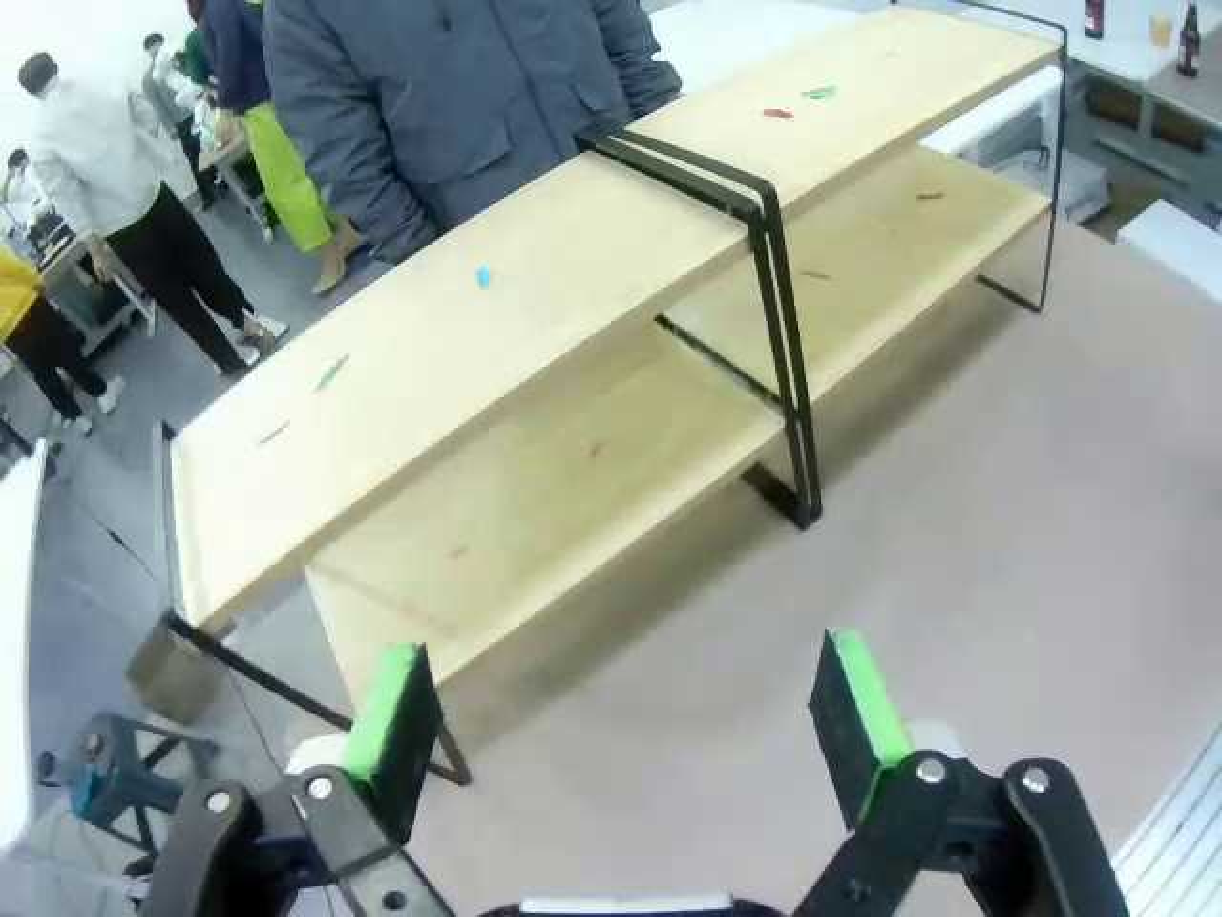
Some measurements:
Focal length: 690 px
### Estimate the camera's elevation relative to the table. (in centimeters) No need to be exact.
59

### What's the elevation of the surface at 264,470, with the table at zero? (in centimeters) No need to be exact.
34

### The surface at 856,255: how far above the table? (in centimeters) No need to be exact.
16

